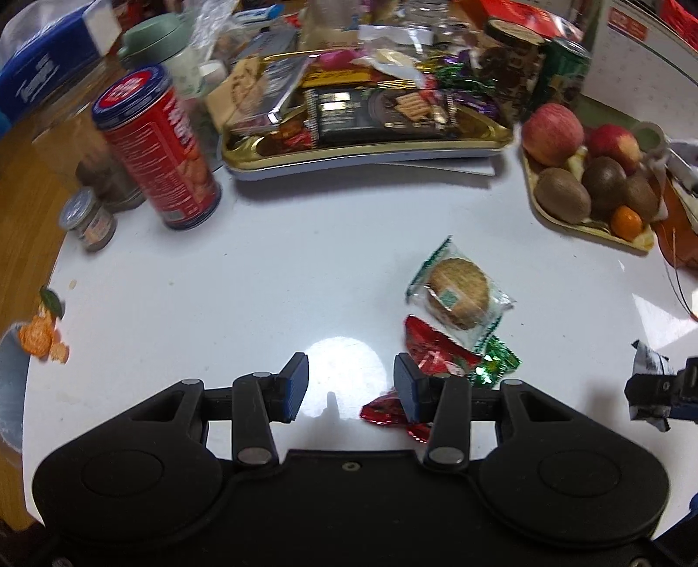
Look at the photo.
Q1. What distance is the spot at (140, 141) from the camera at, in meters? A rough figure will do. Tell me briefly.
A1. In camera coordinates, the spot at (140, 141) has a depth of 0.19 m.

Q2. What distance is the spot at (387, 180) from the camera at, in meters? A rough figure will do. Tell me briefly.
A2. In camera coordinates, the spot at (387, 180) has a depth of 0.31 m.

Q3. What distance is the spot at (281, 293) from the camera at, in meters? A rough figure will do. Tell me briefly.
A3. In camera coordinates, the spot at (281, 293) has a depth of 0.26 m.

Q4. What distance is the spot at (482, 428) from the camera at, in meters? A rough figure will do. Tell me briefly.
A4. In camera coordinates, the spot at (482, 428) has a depth of 0.21 m.

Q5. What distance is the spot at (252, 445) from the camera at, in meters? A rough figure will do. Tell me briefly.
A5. In camera coordinates, the spot at (252, 445) has a depth of 0.06 m.

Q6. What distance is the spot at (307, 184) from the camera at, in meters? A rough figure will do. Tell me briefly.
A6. In camera coordinates, the spot at (307, 184) has a depth of 0.32 m.

